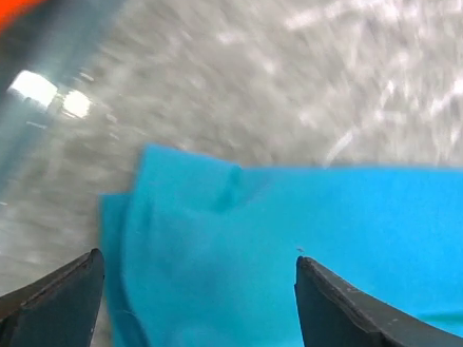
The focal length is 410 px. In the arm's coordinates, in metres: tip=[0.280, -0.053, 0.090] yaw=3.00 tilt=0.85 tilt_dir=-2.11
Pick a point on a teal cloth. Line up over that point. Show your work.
Teal cloth: at (451, 246)
Where the gripper would land: (145, 232)
Offset right in the picture: about 0.223 m
Offset up in the picture: about -0.022 m
Picture right, in the arm's axes = (cos(yaw), sin(yaw)) = (cos(3.00), sin(3.00)) = (-0.990, 0.141)
Picture up, in the arm's axes = (-sin(yaw), cos(yaw)) = (-0.141, -0.990)
Move = offset right * picture right + offset up * picture up = 0.223 * (-0.990, 0.141) + (-0.022) * (-0.141, -0.990) = (-0.218, 0.053) m
New position = tip + move = (0.280, -0.053) + (-0.218, 0.053) = (0.062, 0.000) m
Length of the move = sqrt((-0.218)^2 + 0.053^2) = 0.224 m
Lined up already (within 0.02 m)? 0.224 >= 0.02, so no
